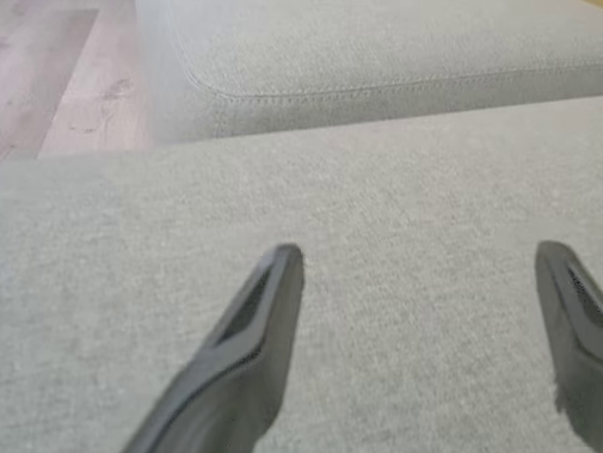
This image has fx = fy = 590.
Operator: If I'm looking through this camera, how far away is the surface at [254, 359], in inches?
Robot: Maybe 3.1 in.
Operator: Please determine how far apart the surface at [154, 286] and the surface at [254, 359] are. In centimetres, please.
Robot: The distance is about 11.6 cm.
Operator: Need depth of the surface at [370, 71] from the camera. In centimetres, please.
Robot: It's 49.2 cm away.
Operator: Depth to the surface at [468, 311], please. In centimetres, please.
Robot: Estimated at 16.5 cm.
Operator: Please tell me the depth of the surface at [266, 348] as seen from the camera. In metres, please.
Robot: Close to 0.082 m.
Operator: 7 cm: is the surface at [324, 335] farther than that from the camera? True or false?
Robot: True
